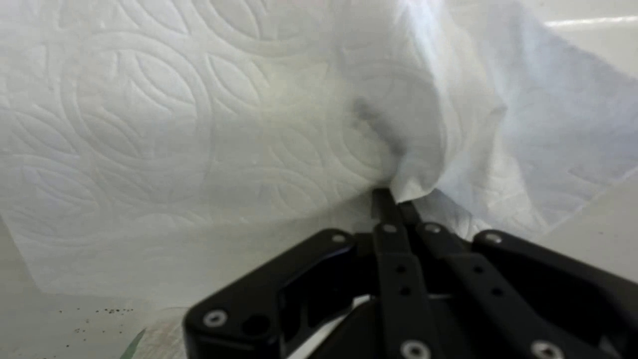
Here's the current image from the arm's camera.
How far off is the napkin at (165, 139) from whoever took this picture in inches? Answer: 6.1 inches
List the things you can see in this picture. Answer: A white embossed paper sheet, a black gripper, a pale surface with dark specks, and part of a whitish object with a green edge at the bottom.
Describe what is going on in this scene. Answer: A black gripper with visible screws is reaching in from the bottom, with its tips at a bunched-up part of a thin white paper sheet. The paper has a pattern of raised circles and lies over a pale surface. Some small dark specks are scattered on the surface at the lower left.
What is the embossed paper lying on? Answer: The embossed paper is lying on a pale, whitish surface.
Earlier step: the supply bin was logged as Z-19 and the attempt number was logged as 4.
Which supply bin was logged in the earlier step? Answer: Z-19
